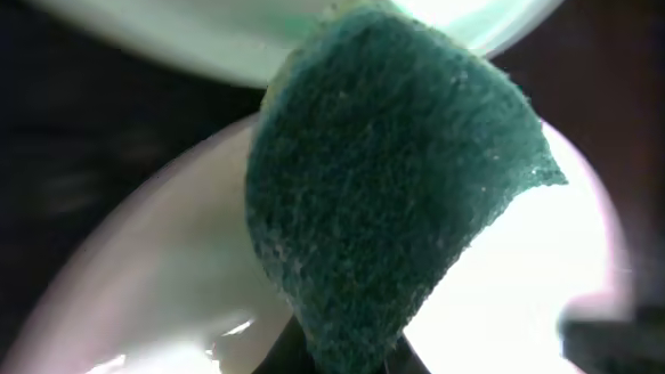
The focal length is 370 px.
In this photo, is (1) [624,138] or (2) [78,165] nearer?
(2) [78,165]

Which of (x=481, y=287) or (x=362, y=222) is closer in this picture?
(x=362, y=222)

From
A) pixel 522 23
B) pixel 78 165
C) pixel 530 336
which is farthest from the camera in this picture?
pixel 530 336

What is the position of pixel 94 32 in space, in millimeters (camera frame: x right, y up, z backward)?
(-54, 35, -84)

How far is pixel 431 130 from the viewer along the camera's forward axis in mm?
74

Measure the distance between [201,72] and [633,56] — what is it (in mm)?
181

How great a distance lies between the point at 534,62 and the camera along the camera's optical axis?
13.6 centimetres

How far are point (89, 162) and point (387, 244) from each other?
0.232ft

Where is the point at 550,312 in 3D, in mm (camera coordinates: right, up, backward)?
(92, -53, -153)

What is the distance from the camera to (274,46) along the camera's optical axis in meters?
0.097

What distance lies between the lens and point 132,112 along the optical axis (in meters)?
0.089

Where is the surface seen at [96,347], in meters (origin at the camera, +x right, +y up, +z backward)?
(-0.066, -0.045, -0.105)

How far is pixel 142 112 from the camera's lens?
0.090m

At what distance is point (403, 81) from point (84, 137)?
7.3 centimetres

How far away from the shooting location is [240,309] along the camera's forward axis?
113mm

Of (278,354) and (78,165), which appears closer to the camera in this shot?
(278,354)

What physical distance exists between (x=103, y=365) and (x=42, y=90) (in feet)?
0.245

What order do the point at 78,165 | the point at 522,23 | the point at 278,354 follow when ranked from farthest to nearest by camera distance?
1. the point at 522,23
2. the point at 78,165
3. the point at 278,354

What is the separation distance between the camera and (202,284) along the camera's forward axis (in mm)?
109

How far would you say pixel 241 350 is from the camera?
11.6 cm

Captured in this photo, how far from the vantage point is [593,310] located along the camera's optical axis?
13.5cm

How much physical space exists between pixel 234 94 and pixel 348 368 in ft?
0.231

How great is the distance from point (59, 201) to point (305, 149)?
5.9cm
